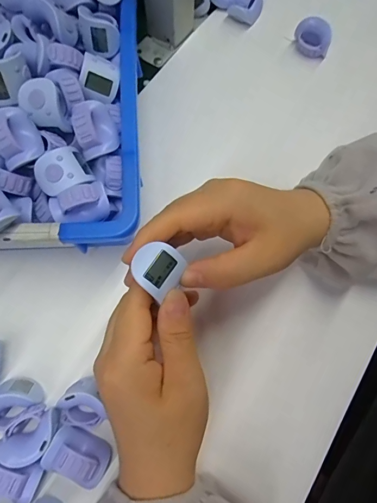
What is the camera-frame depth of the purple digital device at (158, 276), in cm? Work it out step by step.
Opposite edges: (138, 249), (177, 286)
Physical size parallel to the image plane ≈ 3.2 cm
Apparent size = √((177 - 138)² + (286 - 249)²) = 54 px
Focal length ≈ 360 px
Distance from the camera = focal length · physical size / apparent size = 360 · 3.2 / 54 = 21.3 cm
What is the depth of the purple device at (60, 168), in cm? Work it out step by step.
Opposite edges: (35, 180), (84, 160)
Physical size parallel to the image plane ≈ 3.9 cm
Apparent size = √((84 - 35)² + (180 - 160)²) = 53 px
Distance from the camera = focal length · physical size / apparent size = 360 · 3.9 / 53 = 26.5 cm
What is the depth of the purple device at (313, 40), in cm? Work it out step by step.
Opposite edges: (313, 16), (313, 58)
Physical size parallel to the image plane ≈ 4.5 cm
Apparent size = 58 - 16 = 42 px
Distance from the camera = focal length · physical size / apparent size = 360 · 4.5 / 42 = 38.6 cm
